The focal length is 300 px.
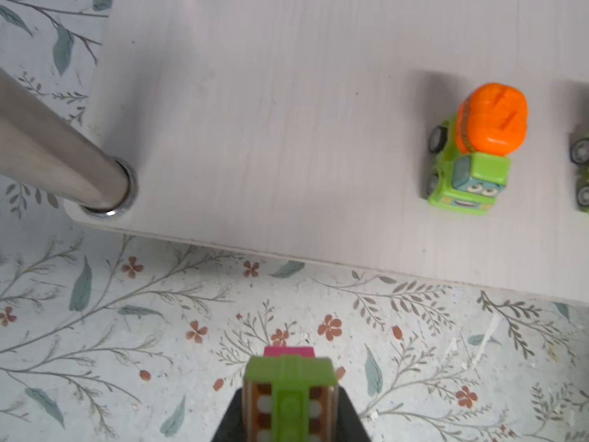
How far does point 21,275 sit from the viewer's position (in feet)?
0.661

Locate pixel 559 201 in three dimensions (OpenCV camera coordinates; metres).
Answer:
(0.144, -0.010, 0.166)

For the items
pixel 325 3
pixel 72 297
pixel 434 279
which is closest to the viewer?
pixel 434 279

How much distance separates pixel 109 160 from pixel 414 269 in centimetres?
15.6

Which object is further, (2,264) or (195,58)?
(2,264)

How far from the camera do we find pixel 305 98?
6.57 inches

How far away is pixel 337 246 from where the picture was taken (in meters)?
0.154

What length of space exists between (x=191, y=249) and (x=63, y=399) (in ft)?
0.402

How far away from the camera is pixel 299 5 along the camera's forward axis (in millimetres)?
177

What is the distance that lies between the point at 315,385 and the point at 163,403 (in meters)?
0.166

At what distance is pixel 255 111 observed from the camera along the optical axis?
16.4 cm

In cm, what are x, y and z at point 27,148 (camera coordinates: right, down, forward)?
(-8.5, -2.1, 9.4)

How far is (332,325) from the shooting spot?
20.9 centimetres

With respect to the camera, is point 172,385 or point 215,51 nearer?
point 215,51

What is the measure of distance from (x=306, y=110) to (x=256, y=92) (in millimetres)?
29

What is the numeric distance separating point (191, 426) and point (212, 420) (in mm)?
14

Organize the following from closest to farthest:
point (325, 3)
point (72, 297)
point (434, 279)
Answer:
point (434, 279) < point (325, 3) < point (72, 297)

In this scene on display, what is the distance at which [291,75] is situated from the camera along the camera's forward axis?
0.169m

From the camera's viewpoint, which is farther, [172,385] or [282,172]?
[172,385]

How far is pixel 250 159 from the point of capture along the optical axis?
159 mm

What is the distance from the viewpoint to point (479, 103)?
13.4 centimetres

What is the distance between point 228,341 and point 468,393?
0.565 feet

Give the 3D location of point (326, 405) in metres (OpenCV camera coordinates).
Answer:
(0.008, 0.045, 0.077)
